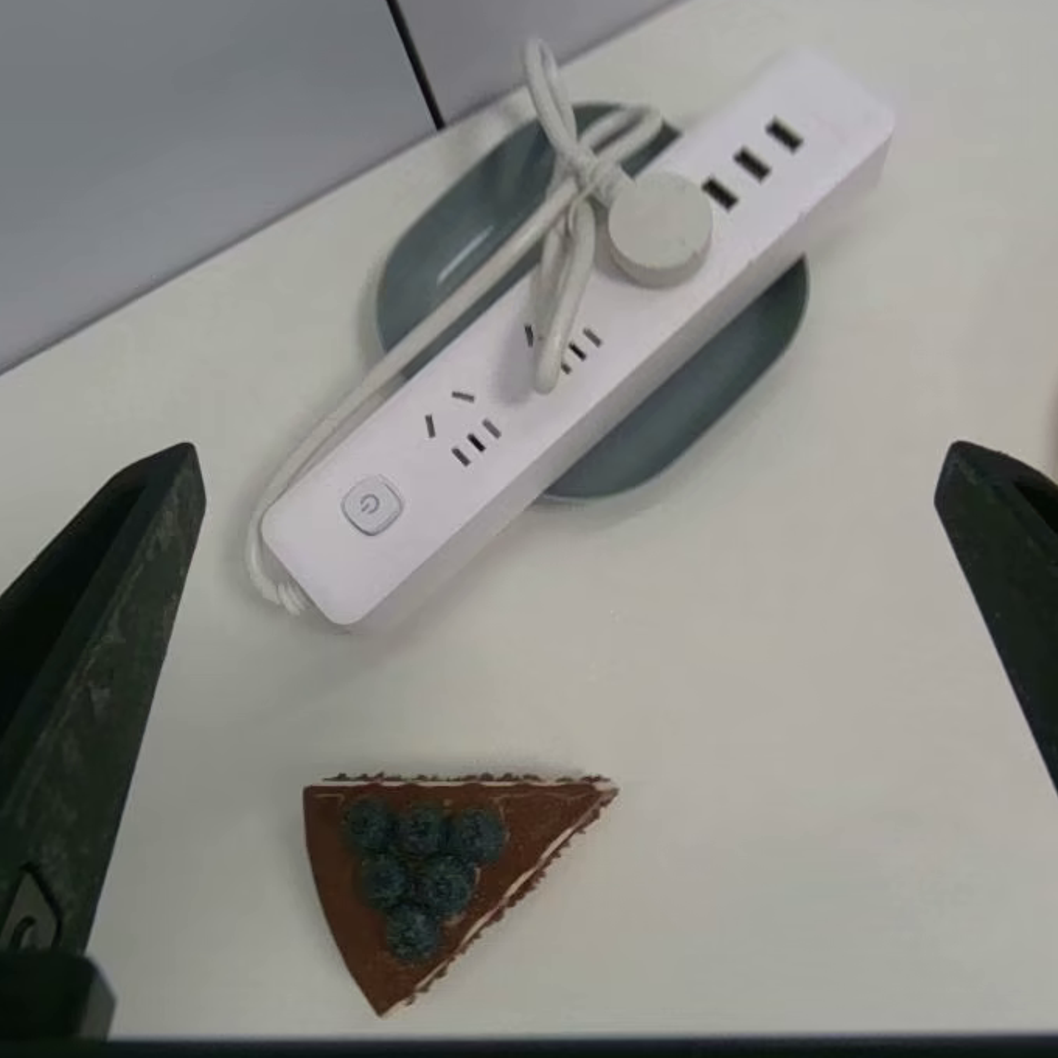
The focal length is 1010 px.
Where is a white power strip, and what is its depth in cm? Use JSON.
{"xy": [468, 441], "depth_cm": 31.5}
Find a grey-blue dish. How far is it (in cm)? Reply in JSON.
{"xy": [490, 201], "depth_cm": 38.7}
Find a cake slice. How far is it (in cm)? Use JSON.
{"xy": [434, 850], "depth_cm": 29.0}
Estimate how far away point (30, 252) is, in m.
0.375
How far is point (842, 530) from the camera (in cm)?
34.2
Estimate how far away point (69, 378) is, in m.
0.419
